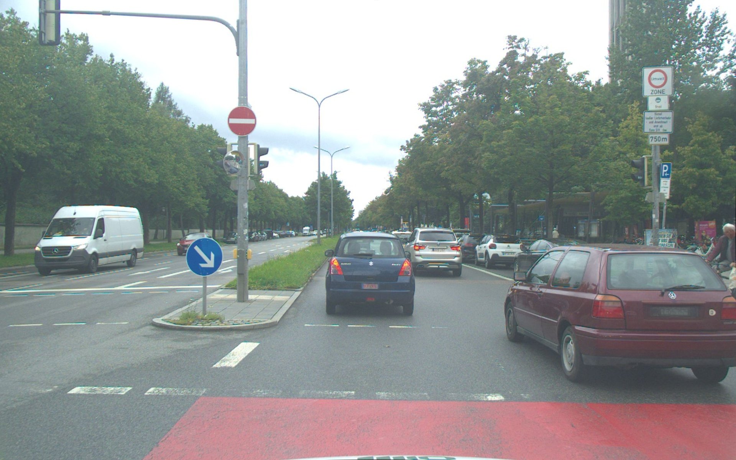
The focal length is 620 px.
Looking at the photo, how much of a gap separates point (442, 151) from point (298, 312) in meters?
31.6

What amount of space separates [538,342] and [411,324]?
2626mm

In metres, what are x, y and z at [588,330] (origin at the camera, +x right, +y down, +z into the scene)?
(2.18, 1.01, 6.29)

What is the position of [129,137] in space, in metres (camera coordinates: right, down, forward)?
(-15.89, -5.48, 40.19)

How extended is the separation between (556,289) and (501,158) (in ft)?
62.6

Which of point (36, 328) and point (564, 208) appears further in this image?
point (564, 208)

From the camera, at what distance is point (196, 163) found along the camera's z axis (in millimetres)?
57764

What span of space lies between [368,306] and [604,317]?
239 inches

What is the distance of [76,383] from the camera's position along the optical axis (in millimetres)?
6158

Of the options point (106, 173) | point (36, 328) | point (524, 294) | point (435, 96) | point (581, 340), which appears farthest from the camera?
point (435, 96)

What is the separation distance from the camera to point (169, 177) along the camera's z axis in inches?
1847

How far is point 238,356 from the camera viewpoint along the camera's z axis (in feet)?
24.5

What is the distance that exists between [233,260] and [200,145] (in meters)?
58.2

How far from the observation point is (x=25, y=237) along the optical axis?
55.7m

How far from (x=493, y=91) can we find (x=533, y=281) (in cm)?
2590

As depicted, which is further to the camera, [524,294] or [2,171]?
[2,171]

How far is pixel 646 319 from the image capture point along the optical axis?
5532 mm

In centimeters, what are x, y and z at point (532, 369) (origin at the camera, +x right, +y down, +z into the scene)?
(180, 155, 704)

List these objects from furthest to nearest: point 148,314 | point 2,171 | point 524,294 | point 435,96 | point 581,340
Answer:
point 435,96
point 2,171
point 148,314
point 524,294
point 581,340

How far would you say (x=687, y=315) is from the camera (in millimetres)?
5561

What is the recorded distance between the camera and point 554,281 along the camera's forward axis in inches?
312

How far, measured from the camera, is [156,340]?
8.45m

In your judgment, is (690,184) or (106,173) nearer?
(690,184)
